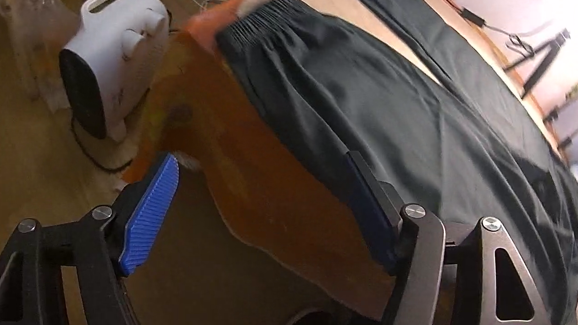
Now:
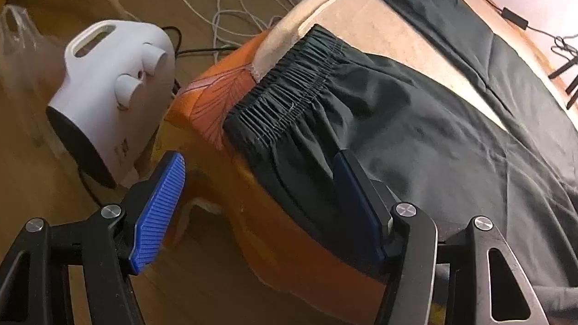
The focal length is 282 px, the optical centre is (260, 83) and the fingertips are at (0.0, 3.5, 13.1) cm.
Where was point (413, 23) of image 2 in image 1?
[365, 2]
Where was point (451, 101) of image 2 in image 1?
[388, 53]
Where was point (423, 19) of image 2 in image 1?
[374, 0]
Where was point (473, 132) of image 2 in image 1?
[406, 77]
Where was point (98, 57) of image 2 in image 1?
[110, 14]
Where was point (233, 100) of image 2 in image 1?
[223, 25]
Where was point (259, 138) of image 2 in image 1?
[238, 44]
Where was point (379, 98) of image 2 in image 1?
[326, 37]
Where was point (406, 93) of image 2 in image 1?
[347, 37]
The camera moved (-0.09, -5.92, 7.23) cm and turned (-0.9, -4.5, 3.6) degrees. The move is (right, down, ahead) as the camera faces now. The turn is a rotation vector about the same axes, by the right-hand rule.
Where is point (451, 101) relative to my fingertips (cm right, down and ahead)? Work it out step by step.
Match in image 1: (388, 53)
Lens distortion: too large to triangulate
Depth ~ 18.8 cm
Right of the camera ~ 15.3 cm
Down from the camera ~ 1.5 cm
Offset = (right, down, depth) - fingertips = (15.3, 1.5, 18.8) - (0.0, 3.5, 13.1) = (15.3, -2.0, 5.7) cm
Between the fingers? no
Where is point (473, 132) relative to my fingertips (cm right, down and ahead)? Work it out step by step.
Match in image 1: (406, 77)
Lens distortion: too large to triangulate
Depth ~ 17.7 cm
Right of the camera ~ 17.1 cm
Down from the camera ~ 3.9 cm
Offset = (right, down, depth) - fingertips = (17.1, 3.9, 17.7) - (0.0, 3.5, 13.1) = (17.1, 0.4, 4.6) cm
Between the fingers? no
